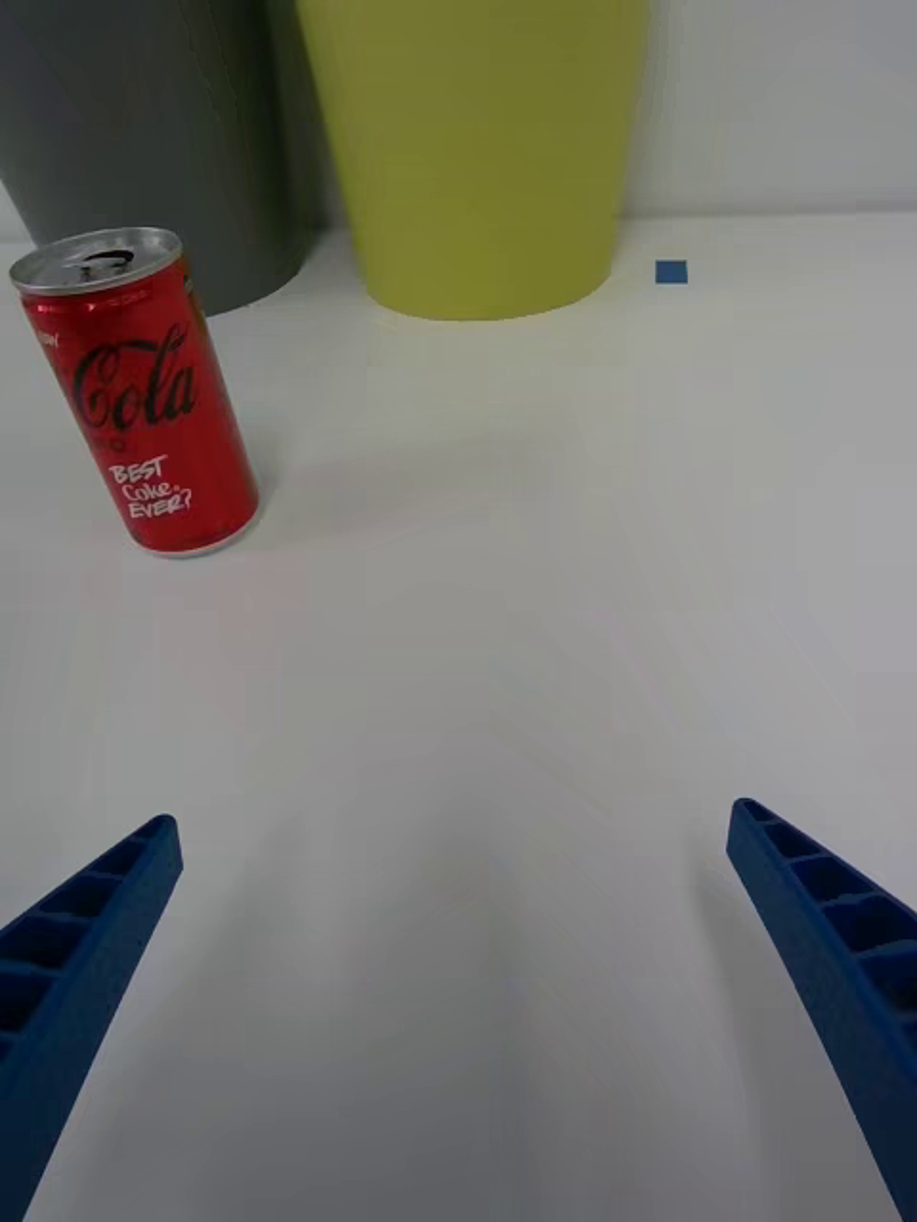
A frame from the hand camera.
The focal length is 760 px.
the red can span: 10.8 cm
width of the red can: 4.9 cm
distance camera to the red can: 22.2 cm
